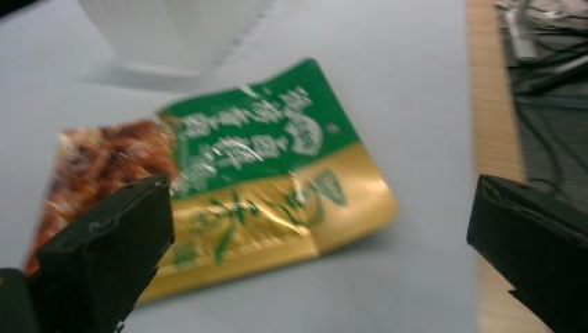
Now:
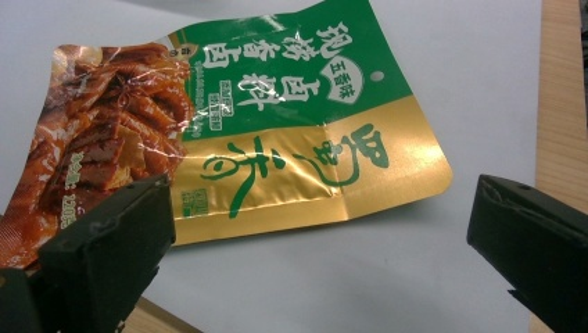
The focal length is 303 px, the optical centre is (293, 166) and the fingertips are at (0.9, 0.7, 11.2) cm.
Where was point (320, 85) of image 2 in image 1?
[285, 141]
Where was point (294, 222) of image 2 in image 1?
[270, 260]
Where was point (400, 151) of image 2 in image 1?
[354, 190]
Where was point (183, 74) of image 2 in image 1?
[170, 143]
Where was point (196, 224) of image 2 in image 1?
[185, 272]
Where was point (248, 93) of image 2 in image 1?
[225, 154]
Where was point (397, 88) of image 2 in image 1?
[348, 135]
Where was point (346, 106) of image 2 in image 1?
[308, 156]
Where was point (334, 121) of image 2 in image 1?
[299, 170]
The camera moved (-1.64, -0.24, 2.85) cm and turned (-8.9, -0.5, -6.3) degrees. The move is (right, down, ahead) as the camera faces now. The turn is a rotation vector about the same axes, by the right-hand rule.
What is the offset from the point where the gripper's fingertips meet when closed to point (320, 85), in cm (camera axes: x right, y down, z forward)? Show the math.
Match in image 1: (285, 141)
Lens distortion: small
Without the rotation = (285, 141) rotated by (8.9, 0.5, 6.3) degrees = (293, 92)
Shift in x = 293 − 320 = -27 px
Pixels from centre = 293 − 293 = 0 px
Depth = (focal length × move right − pixels from centre × move ahead) ÷ shift = (303 × (-1.64) − 0 × 2.85) ÷ (-27) = (-496.92 − 0) ÷ (-27) = -496.92 ÷ (-27) = 18.4 cm
Right of the camera = (x − centre x) × depth ÷ focal length = (320 − 293) × 18.4 ÷ 303 = 1.6 cm
Down from the camera = (y − centre y) × depth ÷ focal length = (85 − 166) × 18.4 ÷ 303 = -4.9 cm
From the fingertips = (right, down, depth) − fingertips = (1.6, -4.9, 18.4) − (0.9, 0.7, 11.2) = (0.7, -5.6, 7.2) cm
Between the fingers? no
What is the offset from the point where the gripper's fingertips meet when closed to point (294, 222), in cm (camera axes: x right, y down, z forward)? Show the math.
Match in image 1: (270, 260)
Lens distortion: small
Without the rotation = (270, 260) rotated by (8.9, 0.5, 6.3) degrees = (266, 208)
Shift in x = 266 − 294 = -28 px
Pixels from centre = 266 − 293 = -27 px
Depth = (focal length × move right − pixels from centre × move ahead) ÷ shift = (303 × (-1.64) − (-27) × 2.85) ÷ (-28) = (-496.92 − (-76.95)) ÷ (-28) = -419.97 ÷ (-28) = 15.0 cm
Right of the camera = (x − centre x) × depth ÷ focal length = (294 − 293) × 15.0 ÷ 303 = 0.0 cm
Down from the camera = (y − centre y) × depth ÷ focal length = (222 − 166) × 15.0 ÷ 303 = 2.8 cm
From the fingertips = (right, down, depth) − fingertips = (0.0, 2.8, 15.0) − (0.9, 0.7, 11.2) = (-0.9, 2.1, 3.8) cm
Between the fingers? no
